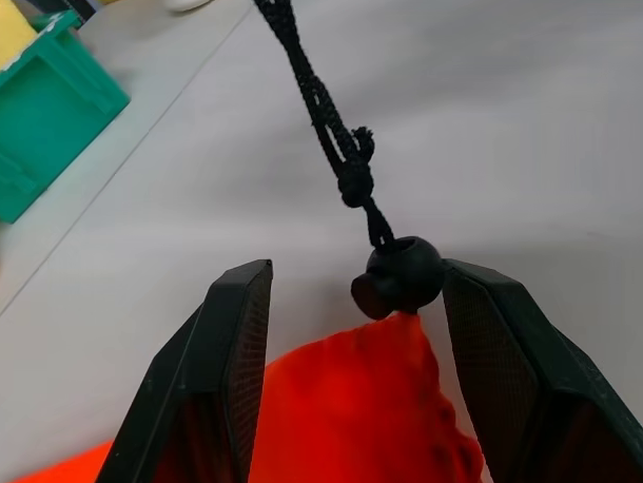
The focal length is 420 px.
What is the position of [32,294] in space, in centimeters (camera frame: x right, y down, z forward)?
(-17.9, 3.3, 25.0)

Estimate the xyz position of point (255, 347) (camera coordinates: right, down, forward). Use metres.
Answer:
(-0.013, 0.021, 0.083)

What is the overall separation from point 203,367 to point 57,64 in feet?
1.095

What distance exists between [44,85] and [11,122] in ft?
0.119

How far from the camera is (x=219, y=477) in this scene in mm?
65

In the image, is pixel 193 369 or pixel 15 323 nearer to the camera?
pixel 193 369

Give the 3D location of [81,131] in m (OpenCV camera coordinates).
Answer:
(-0.196, -0.090, 0.332)

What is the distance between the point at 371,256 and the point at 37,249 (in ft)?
0.907

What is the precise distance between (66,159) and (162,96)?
0.307 ft

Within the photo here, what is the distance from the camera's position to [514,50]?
185mm

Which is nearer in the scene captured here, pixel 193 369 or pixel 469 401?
pixel 193 369

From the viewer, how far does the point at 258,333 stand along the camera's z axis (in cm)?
8.7

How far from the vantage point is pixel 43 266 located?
0.865 feet

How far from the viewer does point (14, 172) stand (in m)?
0.307

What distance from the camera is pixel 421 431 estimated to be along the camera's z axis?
97mm

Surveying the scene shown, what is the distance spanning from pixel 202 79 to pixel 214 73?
0.011 meters

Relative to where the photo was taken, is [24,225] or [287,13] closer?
[287,13]

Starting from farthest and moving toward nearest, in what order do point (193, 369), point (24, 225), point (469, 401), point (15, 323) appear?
1. point (24, 225)
2. point (15, 323)
3. point (469, 401)
4. point (193, 369)

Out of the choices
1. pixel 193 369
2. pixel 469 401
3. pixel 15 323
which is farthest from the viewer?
pixel 15 323

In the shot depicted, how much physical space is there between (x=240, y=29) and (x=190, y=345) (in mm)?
340

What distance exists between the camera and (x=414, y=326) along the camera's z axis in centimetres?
11.3

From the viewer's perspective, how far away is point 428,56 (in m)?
0.209

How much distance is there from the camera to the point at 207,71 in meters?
0.324
